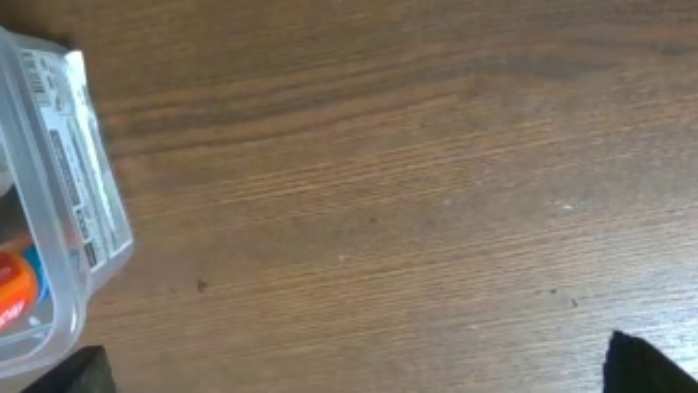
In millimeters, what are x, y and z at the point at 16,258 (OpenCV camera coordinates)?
(-128, 24, 267)

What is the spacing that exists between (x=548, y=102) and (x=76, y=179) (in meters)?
0.211

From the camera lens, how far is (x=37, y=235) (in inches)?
9.63

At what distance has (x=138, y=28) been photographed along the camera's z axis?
0.319m

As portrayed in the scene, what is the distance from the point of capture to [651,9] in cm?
31.3

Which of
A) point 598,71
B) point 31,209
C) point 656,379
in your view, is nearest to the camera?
point 656,379

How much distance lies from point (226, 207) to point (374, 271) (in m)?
0.077

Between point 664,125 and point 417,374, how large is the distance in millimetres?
164

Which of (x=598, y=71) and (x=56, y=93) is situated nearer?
(x=56, y=93)

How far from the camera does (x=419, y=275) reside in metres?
0.335

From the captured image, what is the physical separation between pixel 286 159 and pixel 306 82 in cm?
3.7

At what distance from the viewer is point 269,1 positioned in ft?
1.036

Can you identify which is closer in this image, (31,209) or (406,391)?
(31,209)

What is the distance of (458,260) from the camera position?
1.095ft

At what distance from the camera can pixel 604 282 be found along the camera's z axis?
0.334 metres

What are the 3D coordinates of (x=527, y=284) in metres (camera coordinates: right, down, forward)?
(0.084, 0.041, 0.335)

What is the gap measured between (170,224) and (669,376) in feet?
0.917

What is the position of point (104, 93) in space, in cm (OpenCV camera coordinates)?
(-11.6, -4.9, 32.4)

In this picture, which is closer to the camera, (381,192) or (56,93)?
(56,93)

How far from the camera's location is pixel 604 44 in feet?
1.036

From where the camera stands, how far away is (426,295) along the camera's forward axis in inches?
13.26

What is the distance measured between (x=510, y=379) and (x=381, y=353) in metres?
0.062

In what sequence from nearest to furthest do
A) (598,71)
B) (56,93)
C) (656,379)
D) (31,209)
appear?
(656,379), (31,209), (56,93), (598,71)
